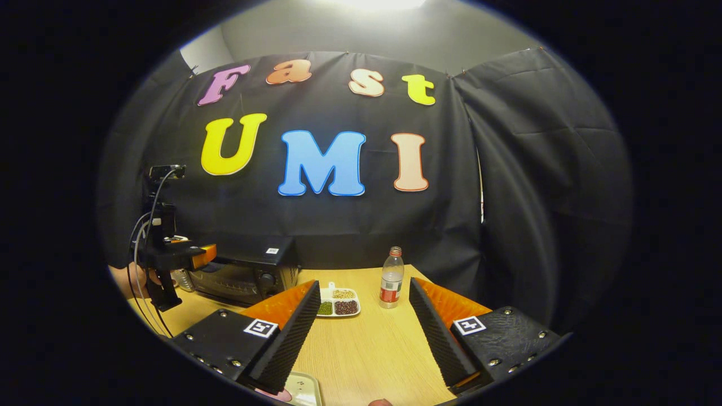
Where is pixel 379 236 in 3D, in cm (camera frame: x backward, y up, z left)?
(-72.6, -13.6, -6.8)

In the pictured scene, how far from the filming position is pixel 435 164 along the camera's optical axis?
76.6cm

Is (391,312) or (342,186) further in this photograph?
(342,186)

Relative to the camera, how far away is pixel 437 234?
30.60 inches

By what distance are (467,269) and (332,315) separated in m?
0.699

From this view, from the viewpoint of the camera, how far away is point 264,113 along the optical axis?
622 millimetres

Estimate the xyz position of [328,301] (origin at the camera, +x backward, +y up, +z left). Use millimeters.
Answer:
(-461, -315, 104)

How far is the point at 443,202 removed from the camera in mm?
770

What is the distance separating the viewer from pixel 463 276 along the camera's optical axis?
2.455 ft

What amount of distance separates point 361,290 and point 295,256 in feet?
0.861

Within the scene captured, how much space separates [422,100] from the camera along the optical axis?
79.0cm

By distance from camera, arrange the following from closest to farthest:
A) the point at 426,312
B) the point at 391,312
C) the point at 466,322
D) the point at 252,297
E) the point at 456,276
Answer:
the point at 466,322 < the point at 426,312 < the point at 252,297 < the point at 391,312 < the point at 456,276

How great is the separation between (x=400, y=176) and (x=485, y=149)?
49.8 cm

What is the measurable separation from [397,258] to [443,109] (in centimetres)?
91.8

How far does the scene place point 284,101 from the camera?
2.113 feet

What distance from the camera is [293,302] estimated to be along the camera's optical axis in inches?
4.01

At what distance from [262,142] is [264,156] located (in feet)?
0.252

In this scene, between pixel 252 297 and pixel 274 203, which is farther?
pixel 274 203

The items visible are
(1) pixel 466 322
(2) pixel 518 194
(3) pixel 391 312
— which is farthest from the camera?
(2) pixel 518 194

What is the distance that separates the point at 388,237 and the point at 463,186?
452 mm

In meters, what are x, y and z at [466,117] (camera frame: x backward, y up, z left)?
(-0.782, 0.574, -0.585)

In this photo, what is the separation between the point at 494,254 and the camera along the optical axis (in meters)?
0.662

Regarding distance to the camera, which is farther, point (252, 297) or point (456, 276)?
point (456, 276)
